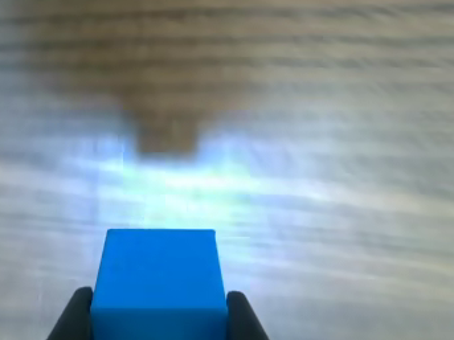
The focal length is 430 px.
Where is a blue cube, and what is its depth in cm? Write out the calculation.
Location: (158, 311)
Edges: (90, 312), (227, 312)
Apparent span = 227 - 90 = 137 px
Physical span ≈ 2.5 cm
Depth = focal length · physical span / apparent span = 430 · 2.5 / 137 = 7.8 cm
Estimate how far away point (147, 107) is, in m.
0.138
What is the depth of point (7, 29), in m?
0.128
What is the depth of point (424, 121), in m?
0.137
